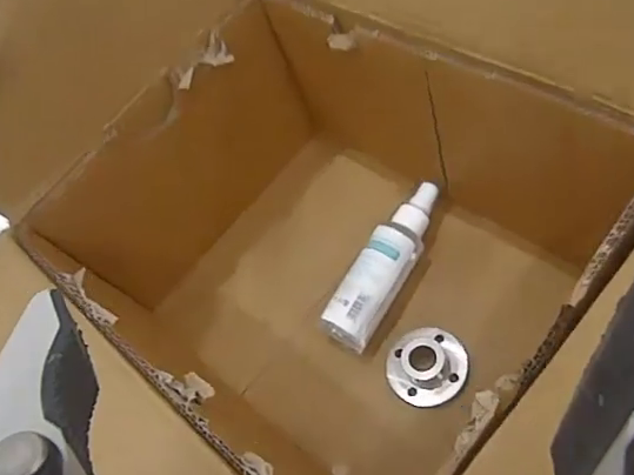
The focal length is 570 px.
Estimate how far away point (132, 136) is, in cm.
37.6
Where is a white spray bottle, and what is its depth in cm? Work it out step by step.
Position in the image: (381, 267)
Edges: (337, 340), (432, 183)
Apparent span = √((432 - 337)² + (340 - 183)²) = 184 px
True span ≈ 13.9 cm
Distance from the camera = focal length · true span / apparent span = 570 · 13.9 / 184 = 43.1 cm
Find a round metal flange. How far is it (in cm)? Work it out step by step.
Position in the image: (429, 368)
Edges: (385, 368), (469, 368)
Apparent span = 469 - 385 = 84 px
True span ≈ 5.8 cm
Distance from the camera = focal length · true span / apparent span = 570 · 5.8 / 84 = 39.4 cm
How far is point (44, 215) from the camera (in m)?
0.35
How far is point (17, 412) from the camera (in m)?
0.09
